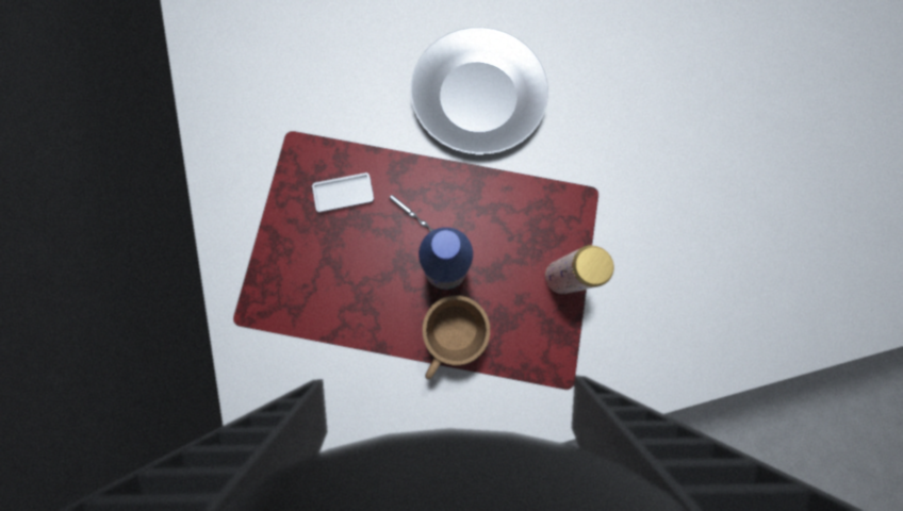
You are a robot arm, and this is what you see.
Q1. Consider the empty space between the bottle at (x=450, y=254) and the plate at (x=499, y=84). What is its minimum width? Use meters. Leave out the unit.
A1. 0.155

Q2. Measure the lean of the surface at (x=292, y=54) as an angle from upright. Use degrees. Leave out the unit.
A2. 90

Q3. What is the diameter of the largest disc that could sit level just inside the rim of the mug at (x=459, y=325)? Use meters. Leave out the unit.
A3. 0.080

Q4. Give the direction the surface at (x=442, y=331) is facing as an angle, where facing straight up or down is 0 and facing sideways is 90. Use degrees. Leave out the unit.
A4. 0

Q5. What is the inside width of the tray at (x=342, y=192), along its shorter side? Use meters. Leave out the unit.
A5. 0.043

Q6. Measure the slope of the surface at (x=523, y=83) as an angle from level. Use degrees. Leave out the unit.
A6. 21

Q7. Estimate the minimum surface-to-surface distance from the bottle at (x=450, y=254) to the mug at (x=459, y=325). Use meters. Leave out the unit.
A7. 0.016

